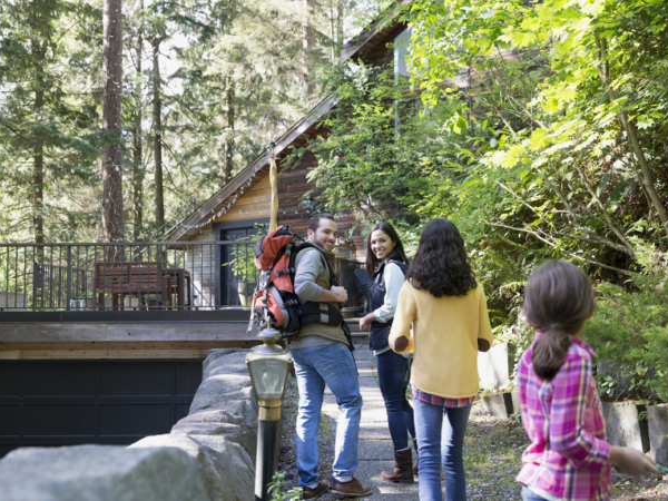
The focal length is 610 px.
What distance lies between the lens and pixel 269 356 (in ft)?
9.73

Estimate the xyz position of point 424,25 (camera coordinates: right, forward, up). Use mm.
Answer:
(893, 6070, 2224)

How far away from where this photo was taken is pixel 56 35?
20.9 m

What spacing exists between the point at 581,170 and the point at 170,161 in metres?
21.2

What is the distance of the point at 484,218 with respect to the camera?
6448mm

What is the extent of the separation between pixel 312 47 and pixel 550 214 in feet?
49.0

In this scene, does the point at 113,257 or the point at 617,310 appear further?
the point at 113,257

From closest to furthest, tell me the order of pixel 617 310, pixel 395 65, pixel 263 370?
pixel 263 370 < pixel 617 310 < pixel 395 65

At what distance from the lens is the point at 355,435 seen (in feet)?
12.3

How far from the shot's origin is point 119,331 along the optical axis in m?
9.38

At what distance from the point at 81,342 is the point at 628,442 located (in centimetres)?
806

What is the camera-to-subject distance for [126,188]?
76.9ft

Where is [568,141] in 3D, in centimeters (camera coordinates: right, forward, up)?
(184, 487, 85)

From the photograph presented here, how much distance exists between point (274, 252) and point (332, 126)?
32.6 feet

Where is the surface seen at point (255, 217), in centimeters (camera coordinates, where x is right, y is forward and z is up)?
(-200, 1551, 83)

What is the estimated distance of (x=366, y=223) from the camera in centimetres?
1270

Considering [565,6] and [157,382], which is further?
[157,382]

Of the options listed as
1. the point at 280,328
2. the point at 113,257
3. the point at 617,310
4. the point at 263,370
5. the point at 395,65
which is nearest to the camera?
the point at 263,370

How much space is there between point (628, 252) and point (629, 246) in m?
0.05

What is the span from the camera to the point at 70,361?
10086 millimetres

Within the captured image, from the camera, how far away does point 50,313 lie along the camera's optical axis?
940 centimetres

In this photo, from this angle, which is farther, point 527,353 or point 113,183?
point 113,183

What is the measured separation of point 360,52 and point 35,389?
961 cm
